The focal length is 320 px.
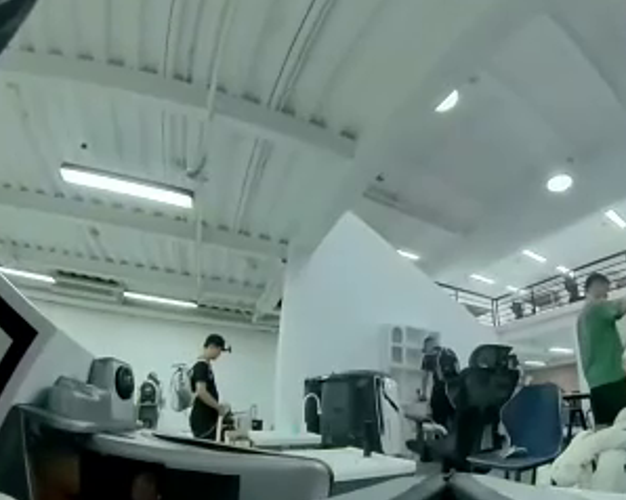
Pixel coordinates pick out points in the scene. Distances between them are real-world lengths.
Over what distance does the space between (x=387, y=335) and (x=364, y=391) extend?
4.979 ft

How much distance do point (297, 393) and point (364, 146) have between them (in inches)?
90.22

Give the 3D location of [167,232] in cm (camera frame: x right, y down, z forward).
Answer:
(-153.8, -21.3, 355.7)

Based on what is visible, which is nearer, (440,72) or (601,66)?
(440,72)

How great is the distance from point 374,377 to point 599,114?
5428 millimetres

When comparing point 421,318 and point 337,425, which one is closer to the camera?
point 337,425

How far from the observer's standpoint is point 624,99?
3.271 m

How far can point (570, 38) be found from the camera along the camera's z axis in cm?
301.0

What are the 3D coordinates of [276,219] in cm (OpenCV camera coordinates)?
(-37.1, -30.6, 344.2)

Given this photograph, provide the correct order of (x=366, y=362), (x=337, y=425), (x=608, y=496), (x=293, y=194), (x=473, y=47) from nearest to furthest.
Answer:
(x=608, y=496)
(x=473, y=47)
(x=337, y=425)
(x=293, y=194)
(x=366, y=362)

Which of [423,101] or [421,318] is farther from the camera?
[421,318]

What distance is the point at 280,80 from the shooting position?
78.89 inches

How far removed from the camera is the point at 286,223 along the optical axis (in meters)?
3.505

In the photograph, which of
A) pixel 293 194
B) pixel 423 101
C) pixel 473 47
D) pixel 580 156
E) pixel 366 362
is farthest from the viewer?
pixel 580 156

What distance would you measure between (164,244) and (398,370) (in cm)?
335.3

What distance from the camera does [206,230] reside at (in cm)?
367.2

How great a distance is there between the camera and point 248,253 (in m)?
3.752

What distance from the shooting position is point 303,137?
218.2cm

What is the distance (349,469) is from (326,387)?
180.3 centimetres

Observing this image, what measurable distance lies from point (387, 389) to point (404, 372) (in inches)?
52.02

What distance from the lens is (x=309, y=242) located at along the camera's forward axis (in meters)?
3.319

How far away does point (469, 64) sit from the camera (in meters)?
1.394

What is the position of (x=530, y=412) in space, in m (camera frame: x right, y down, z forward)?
(1.101, 0.864, 1.246)
